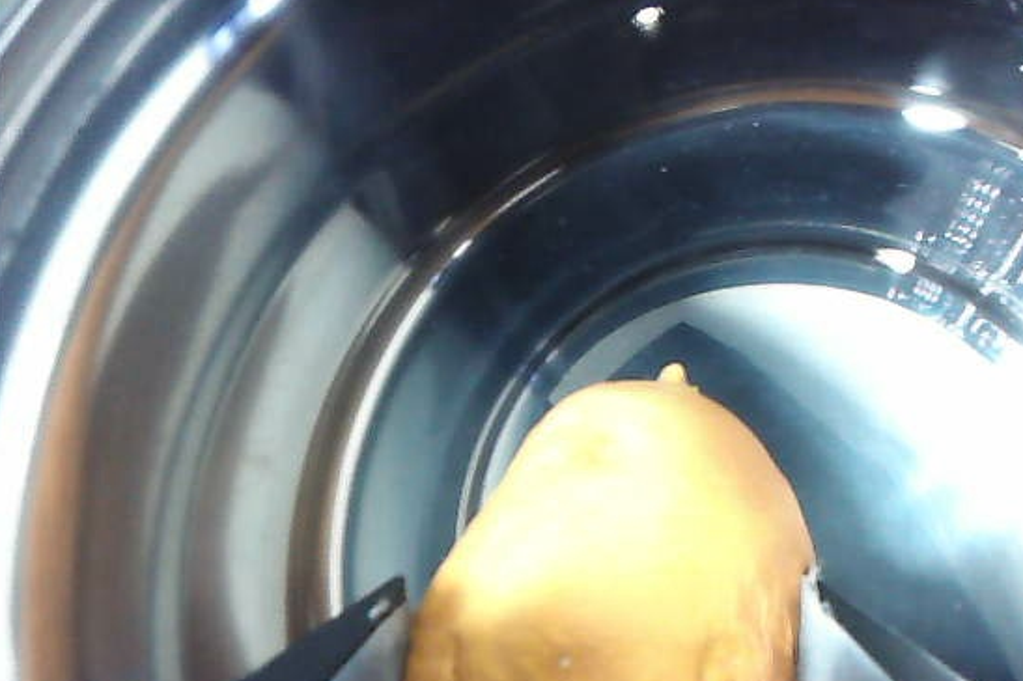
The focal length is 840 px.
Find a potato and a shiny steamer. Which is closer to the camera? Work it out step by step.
Potato: pixel (607, 625), depth: about 11.1 cm
Shiny steamer: pixel (215, 366), depth: about 14.1 cm
Depths: 11.1 < 14.1
Closer: potato
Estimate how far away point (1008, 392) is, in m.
0.194
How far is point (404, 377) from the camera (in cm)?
17.8
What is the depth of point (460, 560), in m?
0.123
